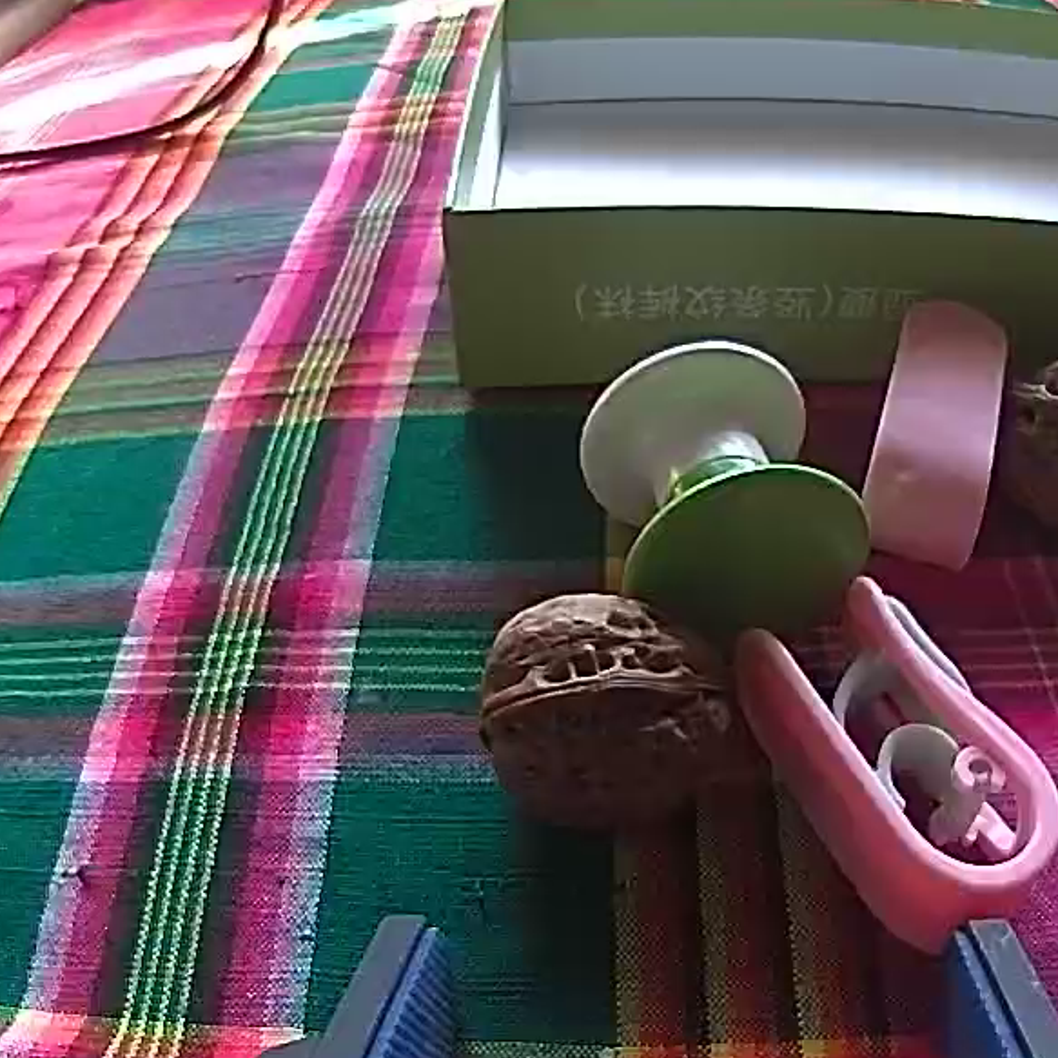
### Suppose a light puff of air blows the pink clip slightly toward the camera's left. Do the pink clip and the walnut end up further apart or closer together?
closer together

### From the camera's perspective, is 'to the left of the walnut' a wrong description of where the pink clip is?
yes

